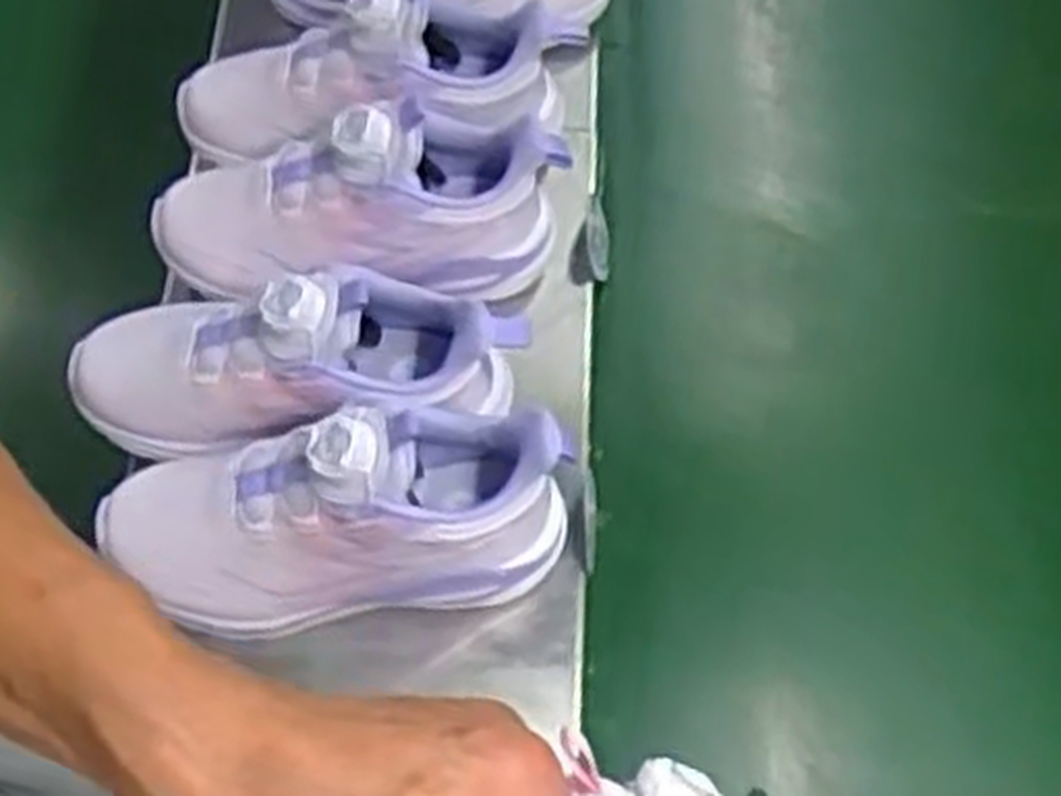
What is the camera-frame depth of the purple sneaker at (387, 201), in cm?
72.3
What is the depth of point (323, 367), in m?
0.634
